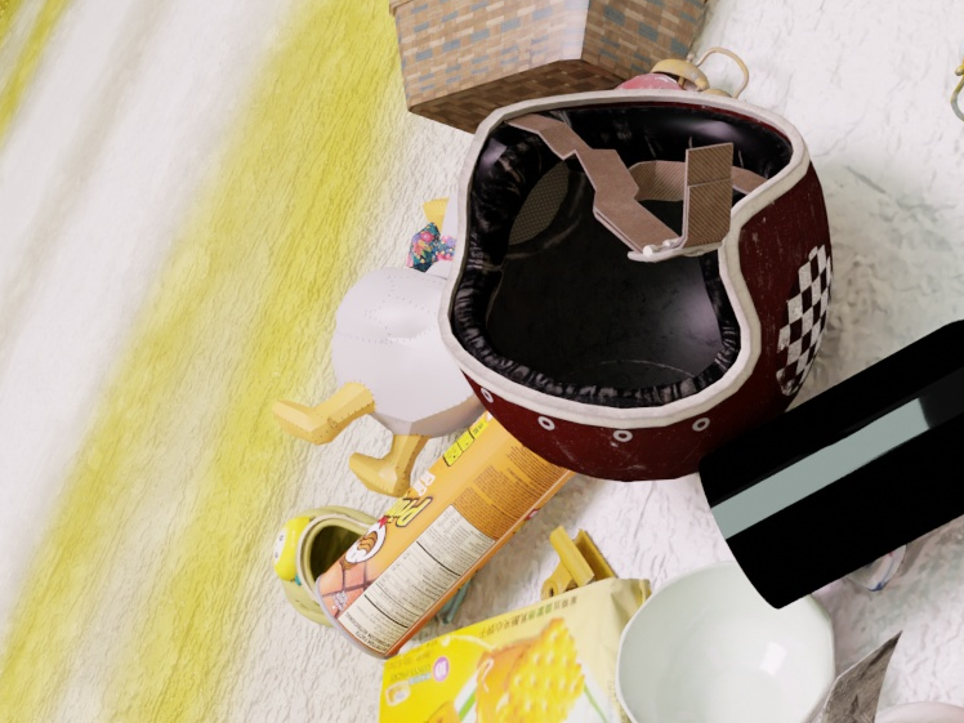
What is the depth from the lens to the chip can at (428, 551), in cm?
80.3
